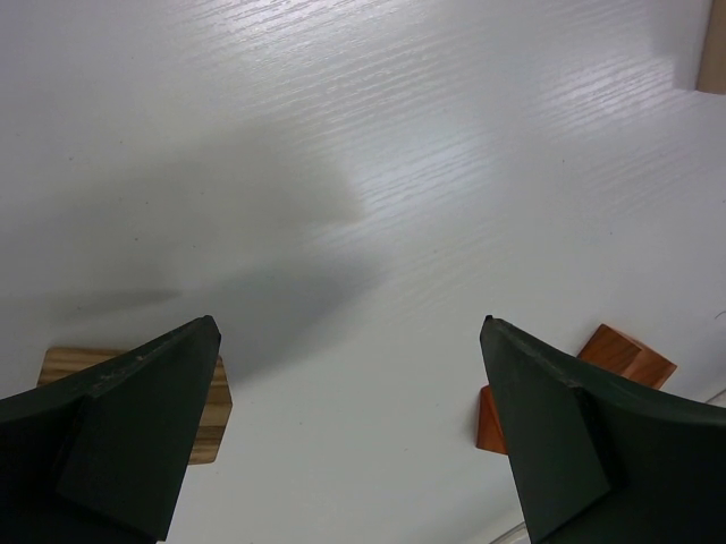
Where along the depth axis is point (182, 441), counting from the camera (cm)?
approx. 12.0 cm
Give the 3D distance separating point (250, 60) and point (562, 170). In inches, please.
approx. 5.9 in
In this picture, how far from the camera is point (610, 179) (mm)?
approx. 226 mm
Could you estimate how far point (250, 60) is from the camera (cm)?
approx. 13.4 cm
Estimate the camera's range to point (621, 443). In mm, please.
approx. 68 mm
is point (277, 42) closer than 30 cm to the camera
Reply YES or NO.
YES
